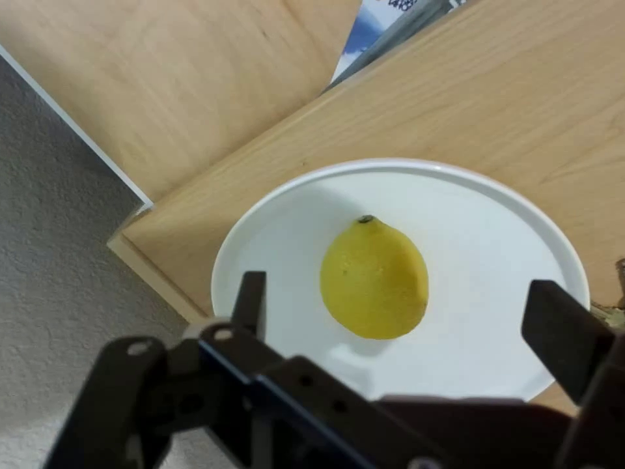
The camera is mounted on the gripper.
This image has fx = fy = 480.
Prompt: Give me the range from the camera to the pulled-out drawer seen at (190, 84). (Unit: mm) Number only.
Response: 327

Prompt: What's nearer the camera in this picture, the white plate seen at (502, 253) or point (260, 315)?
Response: point (260, 315)

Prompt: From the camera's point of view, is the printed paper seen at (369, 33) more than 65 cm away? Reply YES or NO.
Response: NO

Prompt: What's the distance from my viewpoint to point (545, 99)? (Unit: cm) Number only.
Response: 26

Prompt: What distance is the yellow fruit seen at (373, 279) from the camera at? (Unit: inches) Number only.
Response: 11

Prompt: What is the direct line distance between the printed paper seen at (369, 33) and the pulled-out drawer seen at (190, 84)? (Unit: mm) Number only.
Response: 125

